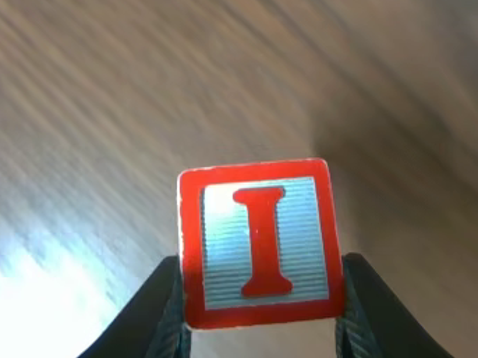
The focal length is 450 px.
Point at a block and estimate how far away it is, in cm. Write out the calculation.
Position in the image: (258, 236)
Edge pixels: (252, 164), (266, 323)
Size in pixels = √((266 − 252)² + (323 − 164)²) = 160 px
Real size ≈ 3.0 cm
Distance = focal length × real size / size in pixels = 450 × 3.0 / 160 = 8.4 cm
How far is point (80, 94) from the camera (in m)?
0.17
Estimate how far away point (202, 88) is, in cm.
17.1
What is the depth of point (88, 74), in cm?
17.5
